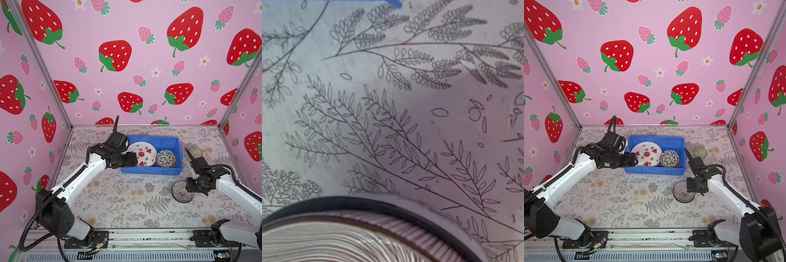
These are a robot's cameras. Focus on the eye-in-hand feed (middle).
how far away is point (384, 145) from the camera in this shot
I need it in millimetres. The estimated depth of point (384, 145) from the camera is 160 millimetres.
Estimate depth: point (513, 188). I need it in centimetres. The camera sees point (513, 188) at a depth of 13.6 centimetres.
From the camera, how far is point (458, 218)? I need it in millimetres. Point (458, 218) sits 149 millimetres from the camera.
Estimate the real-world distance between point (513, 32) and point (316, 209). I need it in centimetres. Point (316, 209) lies at a distance from point (513, 32) of about 10.1 centimetres.
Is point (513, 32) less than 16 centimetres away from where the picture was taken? Yes
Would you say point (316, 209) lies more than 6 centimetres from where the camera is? Yes
